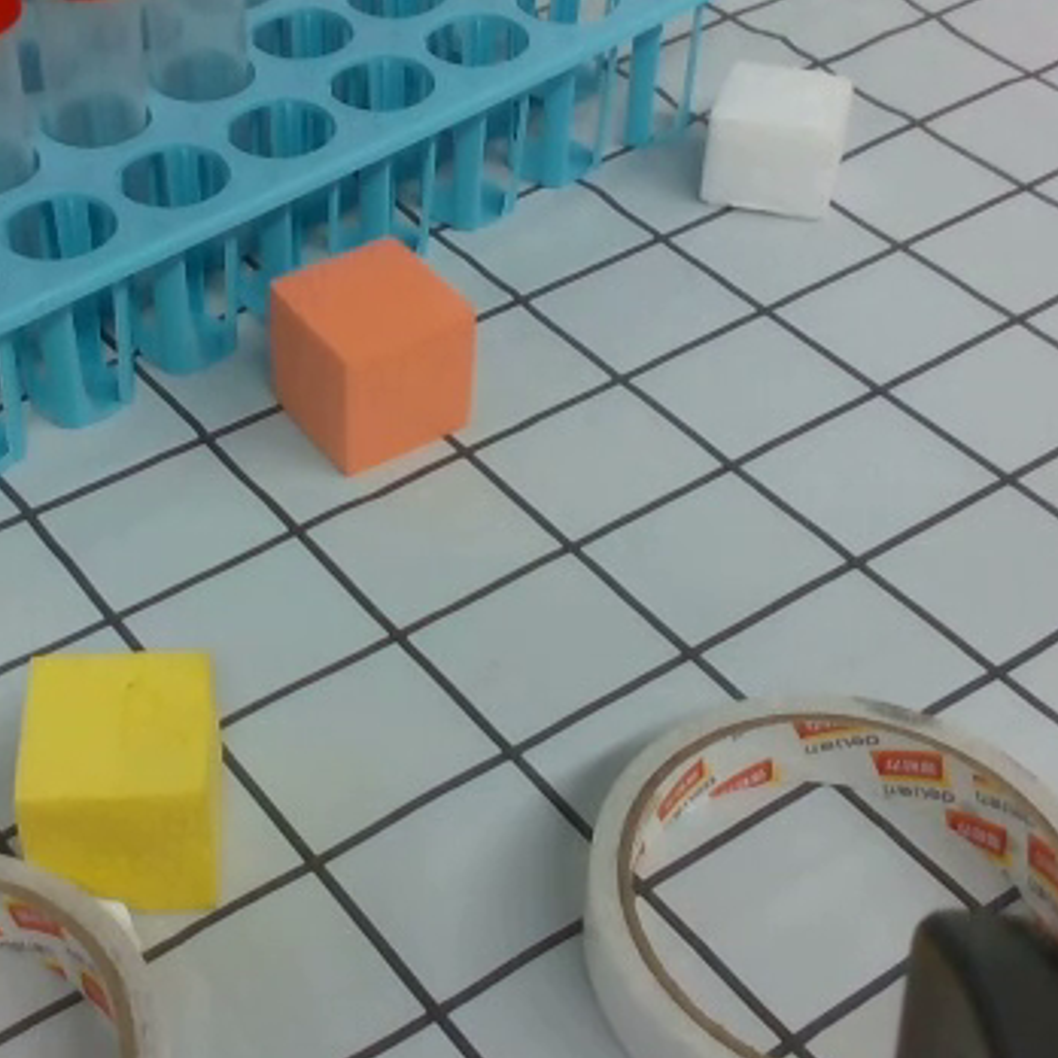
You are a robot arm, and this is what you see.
- An arm moving in from the image's right side grabs the first object it reaches horizontally. Which is it, the small orange cube at column 369, row 326 or the tape roll at column 746, row 752?
= the tape roll
- The gripper is over the small orange cube at column 369, row 326 and must go to the tape roll at column 746, row 752. Which way across the image should it move, right or left?
= right
- Reading the photo as a north-up map, which of the tape roll at column 746, row 752 or the small orange cube at column 369, row 326 would you reach first when walking in from its northern edge?
= the small orange cube
